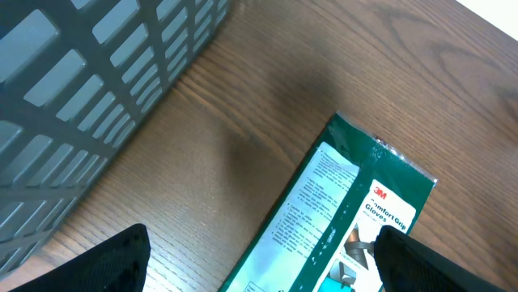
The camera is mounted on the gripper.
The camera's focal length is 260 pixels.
Input: How far must the arm move sideways so the gripper is aligned with the green glove pack @ [358, 190]? I need it in cm. A rough figure will do.
Output: right 10
Input: How far is the green glove pack @ [358, 190] beyond where the jaws currently end, along the gripper axis? I need it in cm. A rough figure will do. Digits only.
Output: 16
